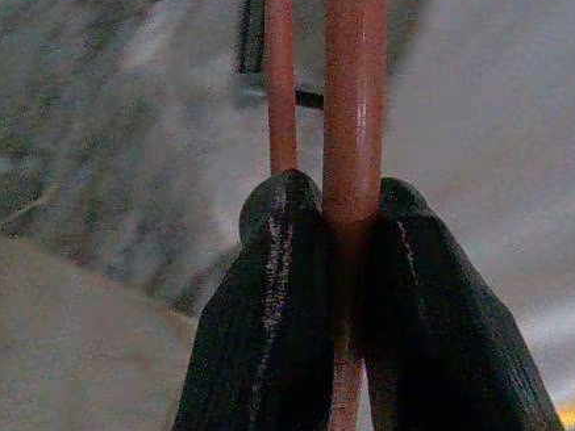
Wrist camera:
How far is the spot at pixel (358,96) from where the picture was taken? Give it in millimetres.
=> Around 73 millimetres.
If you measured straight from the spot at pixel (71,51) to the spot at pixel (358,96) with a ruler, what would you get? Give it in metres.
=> Around 0.935 metres, point to point.
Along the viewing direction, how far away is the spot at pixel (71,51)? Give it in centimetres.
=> About 88.7 centimetres from the camera.
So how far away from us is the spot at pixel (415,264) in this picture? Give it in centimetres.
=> It's roughly 6.7 centimetres from the lens.
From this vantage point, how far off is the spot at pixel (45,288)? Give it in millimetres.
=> I'd say 759 millimetres.
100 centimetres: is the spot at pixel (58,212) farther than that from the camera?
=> no
